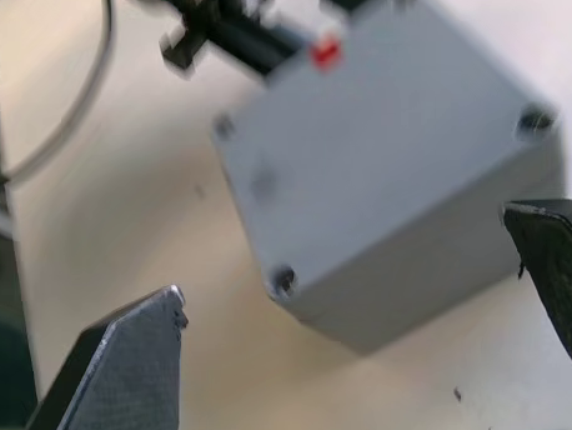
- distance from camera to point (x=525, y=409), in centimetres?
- It's about 13.7 centimetres away.
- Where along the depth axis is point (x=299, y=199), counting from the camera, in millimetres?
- Looks like 138 millimetres.
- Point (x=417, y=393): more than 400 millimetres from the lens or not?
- no
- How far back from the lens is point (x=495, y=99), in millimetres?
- The depth is 119 millimetres.
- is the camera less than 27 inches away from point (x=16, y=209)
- yes
